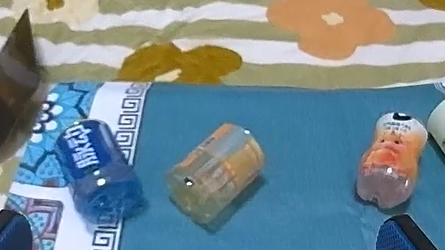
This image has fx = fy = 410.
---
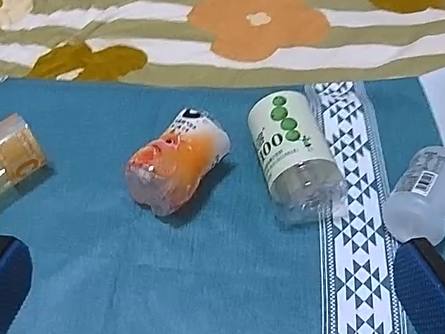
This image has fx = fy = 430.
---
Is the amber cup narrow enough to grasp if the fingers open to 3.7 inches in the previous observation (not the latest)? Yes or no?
Yes.

